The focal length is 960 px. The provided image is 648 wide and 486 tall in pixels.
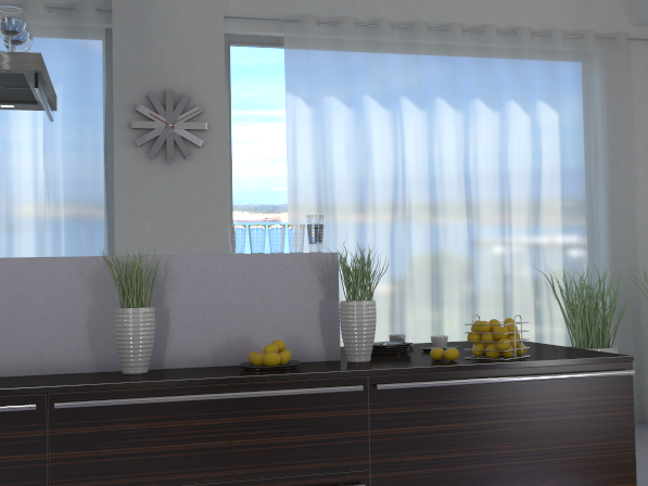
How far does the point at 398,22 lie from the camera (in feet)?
23.7

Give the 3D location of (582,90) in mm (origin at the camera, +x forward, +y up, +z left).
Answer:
(7468, 1209, -2043)

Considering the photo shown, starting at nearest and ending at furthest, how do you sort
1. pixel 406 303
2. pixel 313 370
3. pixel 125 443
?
pixel 125 443, pixel 313 370, pixel 406 303

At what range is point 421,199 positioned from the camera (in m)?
7.14

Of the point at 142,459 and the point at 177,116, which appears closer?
the point at 142,459

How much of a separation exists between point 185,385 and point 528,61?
4.83m

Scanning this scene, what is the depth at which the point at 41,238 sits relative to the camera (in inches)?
260

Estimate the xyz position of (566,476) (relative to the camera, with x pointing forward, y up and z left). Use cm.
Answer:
(366, -91, -94)

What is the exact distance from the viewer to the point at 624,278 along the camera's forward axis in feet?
24.4

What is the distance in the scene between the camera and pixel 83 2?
6.71m

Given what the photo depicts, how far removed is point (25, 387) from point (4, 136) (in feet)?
12.2

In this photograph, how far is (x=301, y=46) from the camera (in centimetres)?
703

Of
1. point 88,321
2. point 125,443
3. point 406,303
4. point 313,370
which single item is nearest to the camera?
point 125,443

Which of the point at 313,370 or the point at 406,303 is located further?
the point at 406,303

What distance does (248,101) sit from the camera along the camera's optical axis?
7.15 m

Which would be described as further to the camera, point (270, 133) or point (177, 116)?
point (270, 133)

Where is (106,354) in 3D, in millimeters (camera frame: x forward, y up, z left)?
(3811, -429, 832)

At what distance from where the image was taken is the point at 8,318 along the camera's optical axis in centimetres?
375

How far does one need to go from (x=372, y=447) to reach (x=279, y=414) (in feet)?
1.20

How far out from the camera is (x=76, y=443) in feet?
10.9

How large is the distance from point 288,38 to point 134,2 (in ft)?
3.59

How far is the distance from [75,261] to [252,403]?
3.05ft

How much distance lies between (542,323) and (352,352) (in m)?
3.82
